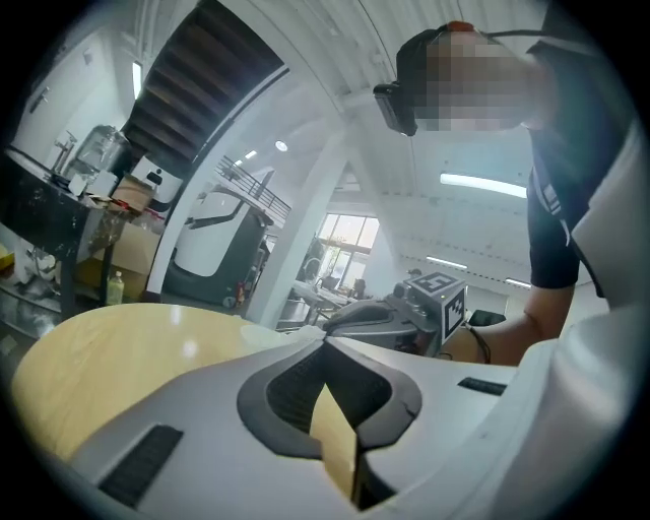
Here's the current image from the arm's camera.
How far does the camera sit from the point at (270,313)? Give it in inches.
50.0in, roughly.
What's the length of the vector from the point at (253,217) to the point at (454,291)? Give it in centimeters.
Around 154.3cm, point to point.
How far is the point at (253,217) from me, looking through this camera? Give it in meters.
Maybe 1.368m.
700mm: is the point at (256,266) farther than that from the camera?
yes
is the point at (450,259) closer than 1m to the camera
no
